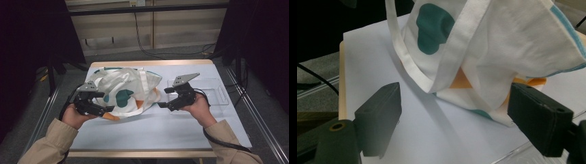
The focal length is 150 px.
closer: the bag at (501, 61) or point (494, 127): the bag at (501, 61)
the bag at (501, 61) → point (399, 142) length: 0.19 metres
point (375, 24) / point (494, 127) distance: 0.44 metres
